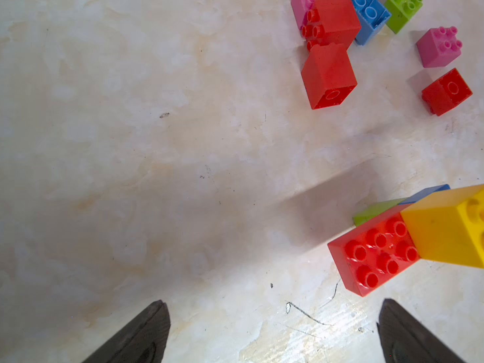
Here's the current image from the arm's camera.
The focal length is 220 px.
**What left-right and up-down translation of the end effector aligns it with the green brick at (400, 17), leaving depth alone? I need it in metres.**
That's 0.142 meters right and 0.136 meters up.

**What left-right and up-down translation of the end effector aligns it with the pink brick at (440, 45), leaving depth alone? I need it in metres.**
That's 0.183 meters right and 0.109 meters up.

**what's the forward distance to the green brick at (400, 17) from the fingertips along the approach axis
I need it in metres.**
0.232 meters.

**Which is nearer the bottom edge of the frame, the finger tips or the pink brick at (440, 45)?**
The finger tips are nearer the bottom of the frame than the pink brick at (440, 45).

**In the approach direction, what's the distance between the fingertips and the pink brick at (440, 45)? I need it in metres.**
Around 0.215 meters forward.

